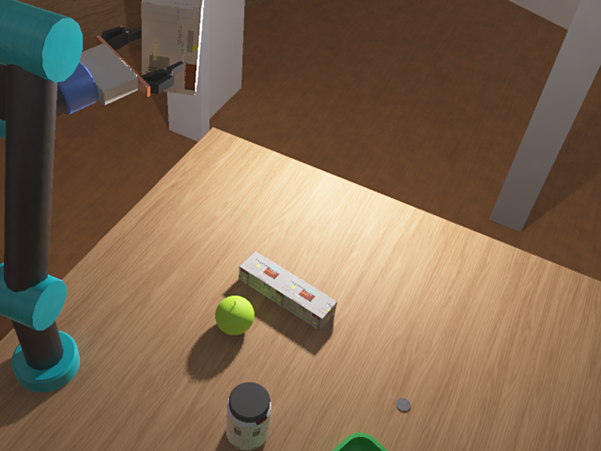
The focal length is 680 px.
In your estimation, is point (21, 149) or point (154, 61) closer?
point (21, 149)

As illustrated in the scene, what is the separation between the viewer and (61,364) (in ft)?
3.53

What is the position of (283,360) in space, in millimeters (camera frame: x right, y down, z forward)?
(-29, 228, 1158)

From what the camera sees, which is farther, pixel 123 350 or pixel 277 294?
pixel 277 294

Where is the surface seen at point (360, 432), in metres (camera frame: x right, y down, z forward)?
(0.092, 0.318, 1.052)

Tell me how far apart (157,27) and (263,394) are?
1.916 feet

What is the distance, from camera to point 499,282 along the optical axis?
1.32 metres

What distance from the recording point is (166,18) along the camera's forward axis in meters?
1.05

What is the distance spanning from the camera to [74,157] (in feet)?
9.22

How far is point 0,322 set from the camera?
223.4cm

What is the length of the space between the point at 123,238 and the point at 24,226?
424 millimetres

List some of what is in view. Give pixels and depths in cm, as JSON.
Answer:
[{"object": "box", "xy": [287, 290], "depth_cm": 121.5}, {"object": "jar", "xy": [248, 415], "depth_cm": 97.2}]

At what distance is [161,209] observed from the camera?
1.37 meters

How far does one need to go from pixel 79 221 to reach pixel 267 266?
1533 millimetres

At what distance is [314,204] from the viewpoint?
1.43 m

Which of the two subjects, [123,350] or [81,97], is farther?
[123,350]

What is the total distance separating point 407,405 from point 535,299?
1.196ft

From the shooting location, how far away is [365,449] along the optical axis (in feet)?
3.47
